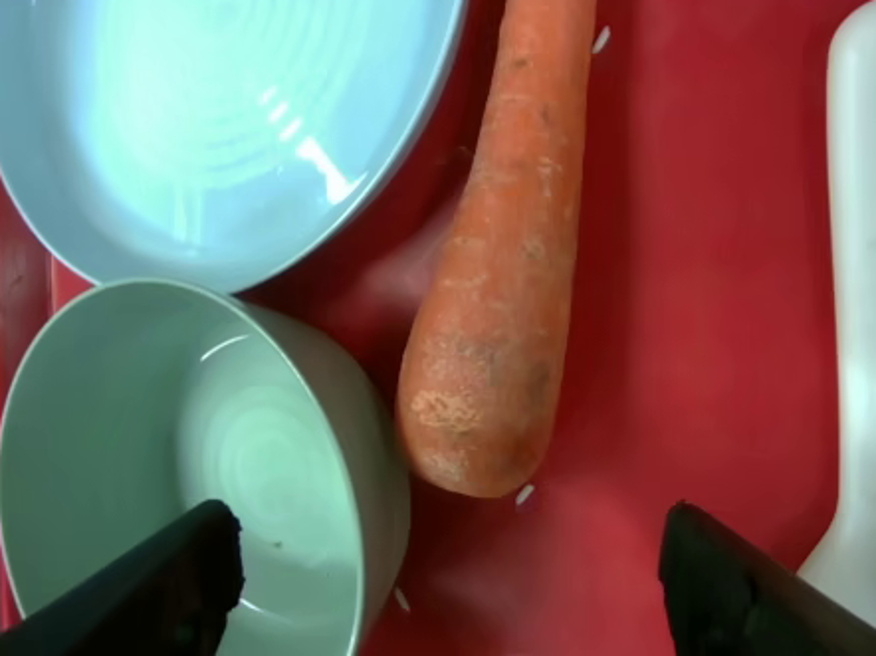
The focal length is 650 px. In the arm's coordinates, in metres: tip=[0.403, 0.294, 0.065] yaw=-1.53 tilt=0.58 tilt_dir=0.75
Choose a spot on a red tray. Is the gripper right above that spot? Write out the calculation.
Red tray: pixel (698, 411)
Where the gripper would land: (528, 464)
Error right in the image ~ 0.032 m
Error up in the image ~ 0.010 m
Image right, in the arm's axes = (cos(yaw), sin(yaw)) = (cos(-1.53), sin(-1.53)) = (0.041, -0.999)
Image up, in the arm's axes = (-sin(yaw), cos(yaw)) = (0.999, 0.041)
Move = error right * image right + error up * image up = 0.032 * (0.041, -0.999) + 0.010 * (0.999, 0.041) = (0.011, -0.032) m
Target = tip + move = (0.403, 0.294) + (0.011, -0.032) = (0.414, 0.262) m
Length of the move = sqrt(0.011**2 + (-0.032)**2) = 0.034 m
Lined up (within 0.02 m)? 0.034 >= 0.02, so no
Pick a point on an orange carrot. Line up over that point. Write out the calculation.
Orange carrot: pixel (482, 367)
Where the gripper would land: (528, 464)
Error right in the image ~ -0.008 m
Error up in the image ~ 0.021 m
Image right, in the arm's axes = (cos(yaw), sin(yaw)) = (cos(-1.53), sin(-1.53)) = (0.041, -0.999)
Image up, in the arm's axes = (-sin(yaw), cos(yaw)) = (0.999, 0.041)
Move = error right * image right + error up * image up = -0.008 * (0.041, -0.999) + 0.021 * (0.999, 0.041) = (0.021, 0.009) m
Target = tip + move = (0.403, 0.294) + (0.021, 0.009) = (0.424, 0.303) m
Length of the move = sqrt(0.021**2 + 0.009**2) = 0.023 m
Lined up before the move (within 0.02 m)? 0.023 >= 0.02, so no
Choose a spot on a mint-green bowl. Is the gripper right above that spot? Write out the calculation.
Mint-green bowl: pixel (187, 399)
Where the gripper would land: (528, 464)
Error right in the image ~ -0.115 m
Error up in the image ~ 0.003 m
Image right, in the arm's axes = (cos(yaw), sin(yaw)) = (cos(-1.53), sin(-1.53)) = (0.041, -0.999)
Image up, in the arm's axes = (-sin(yaw), cos(yaw)) = (0.999, 0.041)
Move = error right * image right + error up * image up = -0.115 * (0.041, -0.999) + 0.003 * (0.999, 0.041) = (-0.002, 0.115) m
Target = tip + move = (0.403, 0.294) + (-0.002, 0.115) = (0.401, 0.409) m
Length of the move = sqrt((-0.002)**2 + 0.115**2) = 0.115 m
Lined up (within 0.02 m)? 0.115 >= 0.02, so no
